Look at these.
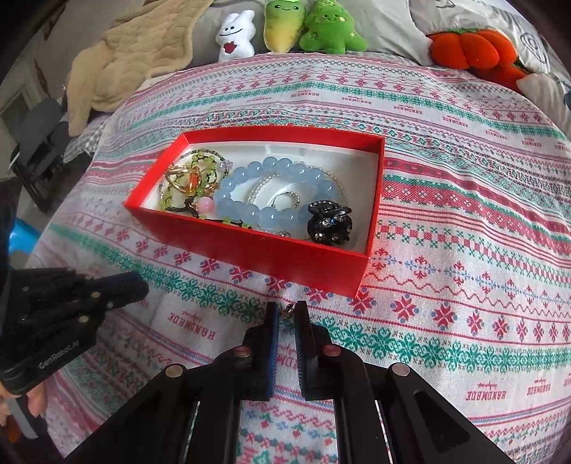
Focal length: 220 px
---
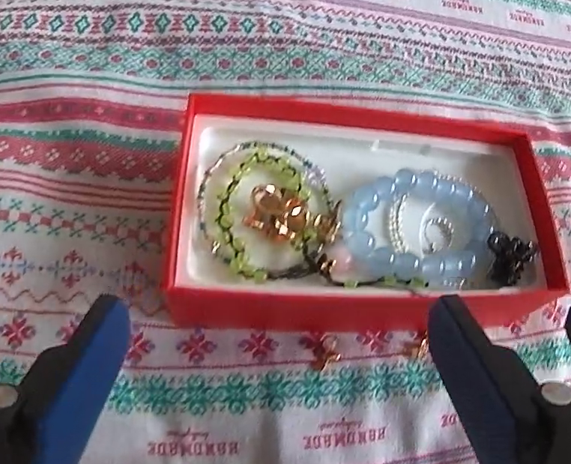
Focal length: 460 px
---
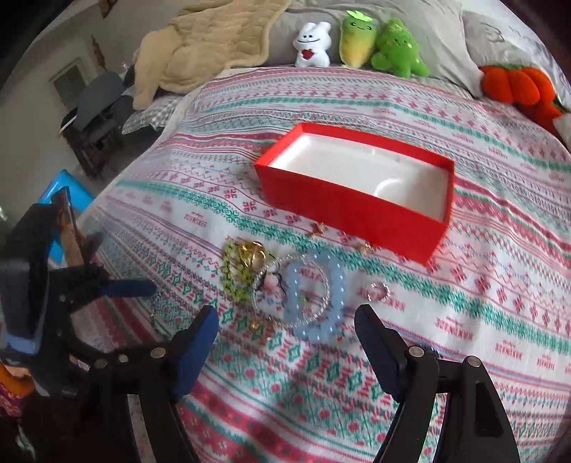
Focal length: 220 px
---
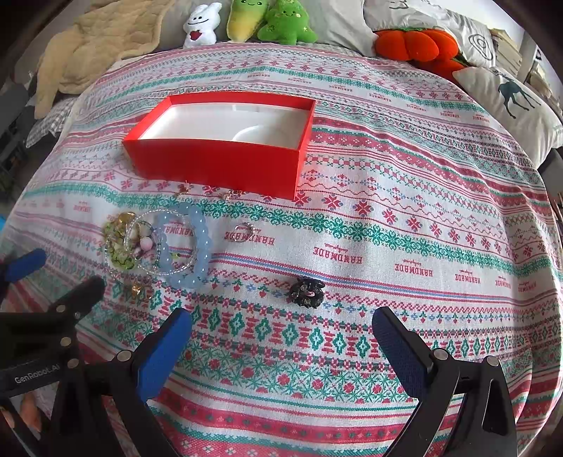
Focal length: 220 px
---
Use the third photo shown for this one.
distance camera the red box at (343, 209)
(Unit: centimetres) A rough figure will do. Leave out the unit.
18
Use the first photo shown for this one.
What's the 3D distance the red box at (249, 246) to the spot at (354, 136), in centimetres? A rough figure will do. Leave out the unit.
10
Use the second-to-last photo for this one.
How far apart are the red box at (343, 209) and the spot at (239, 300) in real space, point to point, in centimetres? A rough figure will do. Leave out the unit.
12
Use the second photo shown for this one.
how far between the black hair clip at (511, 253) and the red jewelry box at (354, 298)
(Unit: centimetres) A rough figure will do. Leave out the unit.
8
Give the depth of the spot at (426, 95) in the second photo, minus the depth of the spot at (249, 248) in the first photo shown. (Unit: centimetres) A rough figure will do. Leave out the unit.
16
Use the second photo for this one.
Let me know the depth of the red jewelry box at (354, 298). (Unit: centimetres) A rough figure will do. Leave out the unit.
17
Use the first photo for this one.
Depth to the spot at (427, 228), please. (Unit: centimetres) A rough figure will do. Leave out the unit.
14
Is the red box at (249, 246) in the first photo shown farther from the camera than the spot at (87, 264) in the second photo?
No
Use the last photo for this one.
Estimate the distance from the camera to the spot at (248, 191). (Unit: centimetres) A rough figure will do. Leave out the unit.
19
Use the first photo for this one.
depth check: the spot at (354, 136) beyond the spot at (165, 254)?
No
